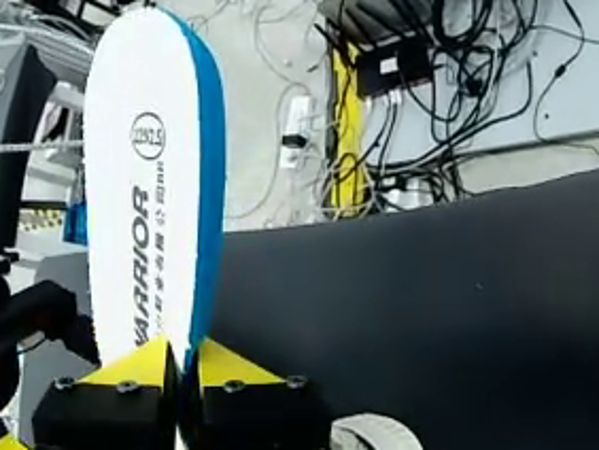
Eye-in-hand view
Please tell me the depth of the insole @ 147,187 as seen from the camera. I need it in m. 0.113 metres
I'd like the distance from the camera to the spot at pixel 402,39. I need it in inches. 41.0 inches
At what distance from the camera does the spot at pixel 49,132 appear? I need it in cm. 194.7 centimetres
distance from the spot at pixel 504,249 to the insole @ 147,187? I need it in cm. 19.0 centimetres
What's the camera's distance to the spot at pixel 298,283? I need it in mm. 310 millimetres
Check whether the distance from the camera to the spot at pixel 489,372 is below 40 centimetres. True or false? True
